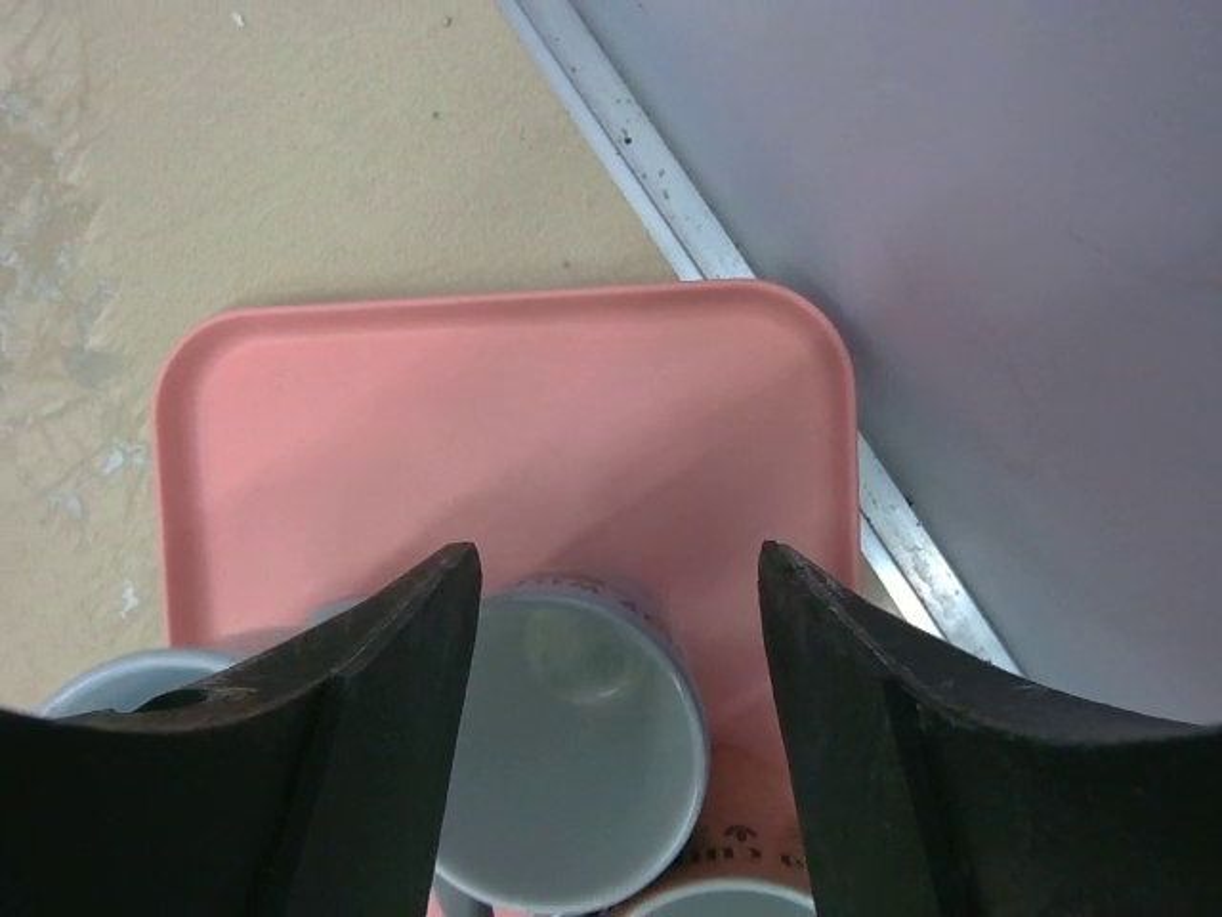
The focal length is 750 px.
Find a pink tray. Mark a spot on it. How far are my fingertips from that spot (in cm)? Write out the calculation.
Where the fingertips would meet: at (619, 560), depth ≈ 14.9 cm
Pink tray: at (638, 434), depth ≈ 23.7 cm
Forward = object depth − fingertip depth = 23.7 − 14.9 = 8.8 cm
Right of the fingertips ≈ 0.5 cm
Down from the fingertips ≈ -2.9 cm
Total distance = √(forward² + right² + down²) = √(8.8² + 0.5² + (-2.9)²) = 9.3 cm
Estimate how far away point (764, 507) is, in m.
0.235
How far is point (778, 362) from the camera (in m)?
0.232
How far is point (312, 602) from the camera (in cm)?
24.8
